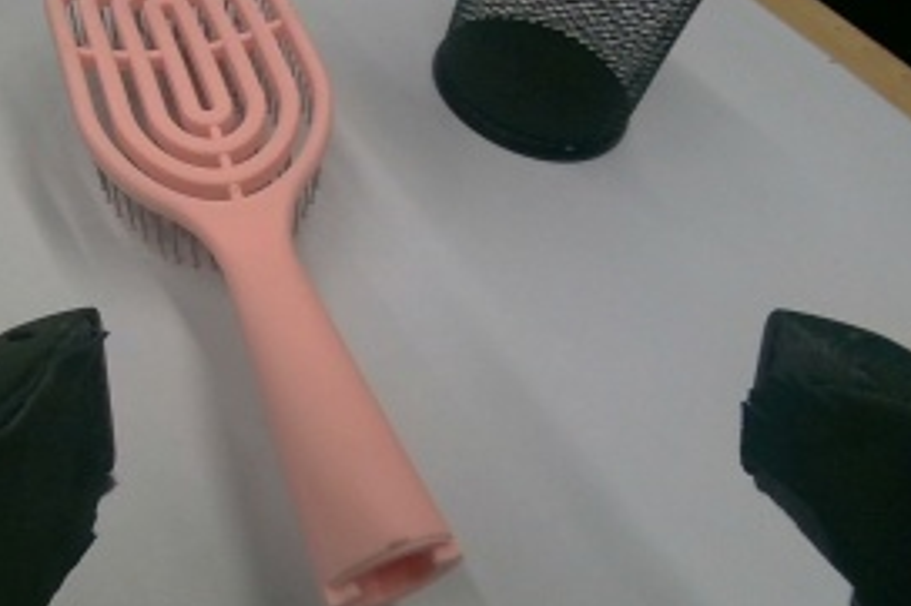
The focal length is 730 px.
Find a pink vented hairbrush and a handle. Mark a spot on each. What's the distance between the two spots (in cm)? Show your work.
Pink vented hairbrush: pixel (195, 75), depth: about 22.0 cm
Handle: pixel (383, 547), depth: about 14.0 cm
Gap in the image plane: about 12.7 cm
Depth gap = 22.0 - 14.0 = 8.0 cm
Distance = sqrt(gap in the image plane^2 + depth gap^2) = sqrt(12.7^2 + 8.0^2) = 15.0 cm
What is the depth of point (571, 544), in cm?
18.8
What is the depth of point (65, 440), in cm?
7.7
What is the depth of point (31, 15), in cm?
26.5
